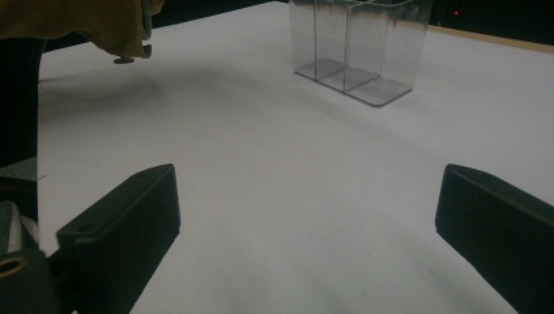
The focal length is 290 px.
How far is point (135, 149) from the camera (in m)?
0.239
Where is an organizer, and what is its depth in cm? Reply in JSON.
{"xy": [358, 38], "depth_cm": 24.2}
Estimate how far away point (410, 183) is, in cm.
18.4
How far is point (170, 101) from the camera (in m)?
0.305
